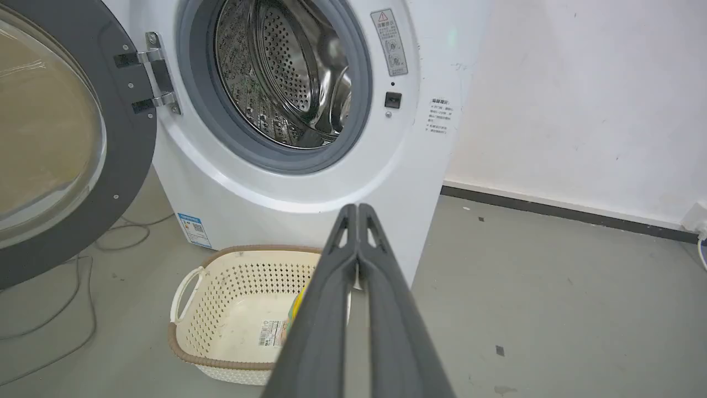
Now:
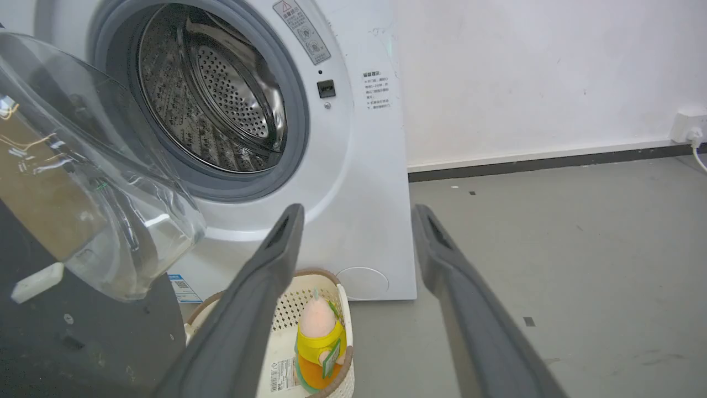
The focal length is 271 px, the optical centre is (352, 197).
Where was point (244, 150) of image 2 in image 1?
[282, 118]
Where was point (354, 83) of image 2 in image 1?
[422, 104]
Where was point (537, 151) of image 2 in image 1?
[554, 198]
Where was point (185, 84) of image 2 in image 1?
[245, 40]
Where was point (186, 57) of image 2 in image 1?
[254, 15]
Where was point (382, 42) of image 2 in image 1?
[460, 77]
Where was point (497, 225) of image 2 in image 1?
[496, 256]
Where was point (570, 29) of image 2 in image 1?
[624, 95]
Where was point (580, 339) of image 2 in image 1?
[540, 379]
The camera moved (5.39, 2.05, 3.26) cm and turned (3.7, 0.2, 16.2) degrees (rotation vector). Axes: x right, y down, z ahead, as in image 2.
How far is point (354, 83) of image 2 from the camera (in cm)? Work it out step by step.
In image 1: (422, 104)
Lens distortion: small
Corrected for the turn = (422, 104) rotated by (-3.7, -0.2, -16.2) degrees = (394, 108)
Shift in x = 394 - 354 = 40 px
Pixels from centre = 394 - 352 = 42 px
Depth = (focal length * move right - pixels from centre * move ahead) / shift = (271 * 5.39 - 42 * 3.26) / 40 = (1460.69 - 136.92) / 40 = 1323.77 / 40 = 33.1 cm
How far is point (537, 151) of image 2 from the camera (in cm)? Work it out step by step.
In image 1: (554, 198)
Lens distortion: small
Corrected for the turn = (554, 198) rotated by (-3.7, -0.2, -16.2) degrees = (546, 159)
Shift in x = 546 - 537 = 9 px, too small to triangulate
Depth by eye ≈ 87.0 cm
